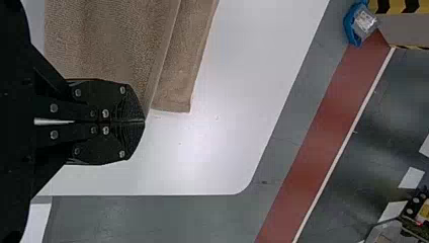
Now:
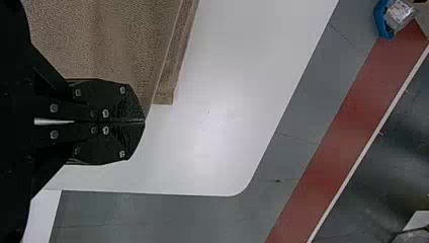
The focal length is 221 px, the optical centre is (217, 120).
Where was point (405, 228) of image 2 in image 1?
[379, 220]
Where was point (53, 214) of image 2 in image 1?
[42, 229]
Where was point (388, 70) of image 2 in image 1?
[358, 73]
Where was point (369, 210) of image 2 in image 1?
[348, 204]
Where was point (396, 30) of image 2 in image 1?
[363, 38]
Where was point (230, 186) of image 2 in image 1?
[232, 185]
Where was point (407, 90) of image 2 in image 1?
[375, 91]
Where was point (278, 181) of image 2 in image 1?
[265, 183]
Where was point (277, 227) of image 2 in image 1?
[265, 227]
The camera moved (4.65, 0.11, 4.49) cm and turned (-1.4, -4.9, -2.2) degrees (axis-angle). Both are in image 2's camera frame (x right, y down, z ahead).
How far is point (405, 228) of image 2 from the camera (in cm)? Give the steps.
In image 1: (379, 220)
Lens distortion: small
Without the rotation = (379, 220) rotated by (1.4, 4.9, 2.2) degrees = (404, 227)
Shift in x = 404 - 405 = -1 px, too small to triangulate
Depth by eye ≈ 486.3 cm
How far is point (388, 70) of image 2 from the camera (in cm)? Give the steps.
In image 1: (358, 73)
Lens distortion: small
Without the rotation = (358, 73) rotated by (1.4, 4.9, 2.2) degrees = (389, 70)
Shift in x = 389 - 388 = 1 px, too small to triangulate
Depth by eye ≈ 203.8 cm
